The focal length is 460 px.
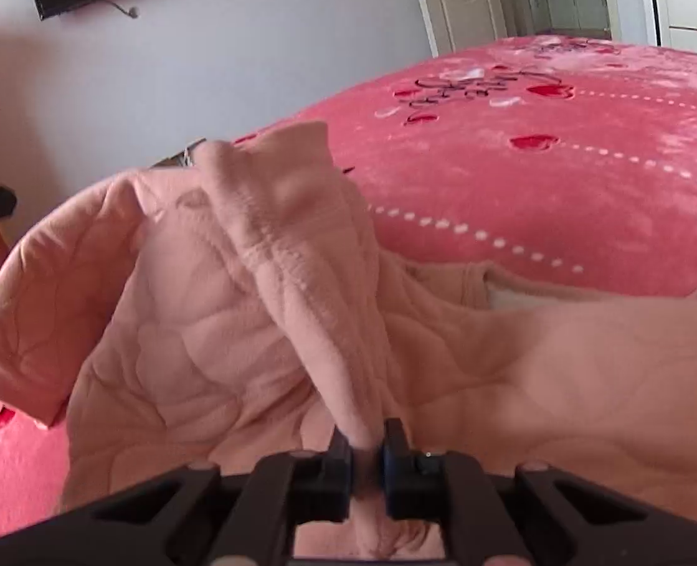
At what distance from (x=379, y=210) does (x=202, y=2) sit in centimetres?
141.7

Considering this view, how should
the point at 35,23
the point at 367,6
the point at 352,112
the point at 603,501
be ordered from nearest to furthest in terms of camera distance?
1. the point at 603,501
2. the point at 352,112
3. the point at 35,23
4. the point at 367,6

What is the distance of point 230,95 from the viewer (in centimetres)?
151.9

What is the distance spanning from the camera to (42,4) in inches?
35.56

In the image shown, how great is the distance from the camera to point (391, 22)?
75.81 inches

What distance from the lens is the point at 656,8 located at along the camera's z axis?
1484 mm

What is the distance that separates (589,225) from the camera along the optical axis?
0.30 m

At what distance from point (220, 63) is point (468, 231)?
1.45m

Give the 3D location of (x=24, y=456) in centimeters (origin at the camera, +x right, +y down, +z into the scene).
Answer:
(-23.2, 11.5, 25.2)

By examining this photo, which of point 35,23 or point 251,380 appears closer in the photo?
point 251,380

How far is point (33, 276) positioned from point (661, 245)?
0.41 metres

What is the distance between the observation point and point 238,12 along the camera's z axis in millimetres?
1437

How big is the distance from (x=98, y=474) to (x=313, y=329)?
0.402ft

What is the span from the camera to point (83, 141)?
119.0 centimetres

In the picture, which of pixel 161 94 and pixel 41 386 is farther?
pixel 161 94

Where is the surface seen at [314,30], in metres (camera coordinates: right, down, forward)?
(-0.148, -1.031, 1.684)

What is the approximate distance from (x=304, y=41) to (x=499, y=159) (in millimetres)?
1537

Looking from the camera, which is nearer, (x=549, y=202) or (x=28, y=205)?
(x=549, y=202)

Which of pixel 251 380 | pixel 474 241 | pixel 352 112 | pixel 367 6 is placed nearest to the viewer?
pixel 251 380

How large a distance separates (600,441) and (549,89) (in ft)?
2.06

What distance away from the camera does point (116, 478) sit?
0.16 metres

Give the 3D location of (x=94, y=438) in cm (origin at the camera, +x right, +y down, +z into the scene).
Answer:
(-11.3, 6.5, 17.3)

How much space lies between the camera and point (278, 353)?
0.592 ft
